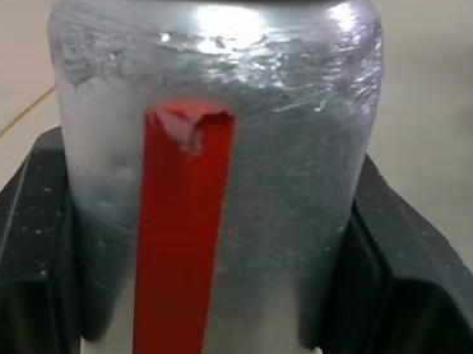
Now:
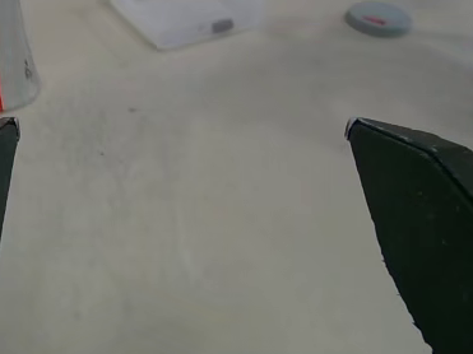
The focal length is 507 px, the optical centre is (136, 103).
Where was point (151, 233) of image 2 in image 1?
out of view
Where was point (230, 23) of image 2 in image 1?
hidden
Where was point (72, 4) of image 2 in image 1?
hidden
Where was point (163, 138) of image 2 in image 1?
out of view
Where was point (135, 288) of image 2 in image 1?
out of view
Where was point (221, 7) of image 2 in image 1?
hidden
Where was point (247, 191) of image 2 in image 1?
out of view
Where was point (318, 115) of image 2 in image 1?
out of view
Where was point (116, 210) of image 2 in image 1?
out of view
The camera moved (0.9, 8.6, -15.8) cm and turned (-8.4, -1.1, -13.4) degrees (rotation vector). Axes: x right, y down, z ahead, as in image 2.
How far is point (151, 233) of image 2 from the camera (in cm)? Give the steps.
In image 1: out of view, so can't triangulate
Depth by eye ≈ 23.2 cm
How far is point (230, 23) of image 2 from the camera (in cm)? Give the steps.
In image 1: hidden, so can't triangulate
Depth by eye ≈ 37.5 cm
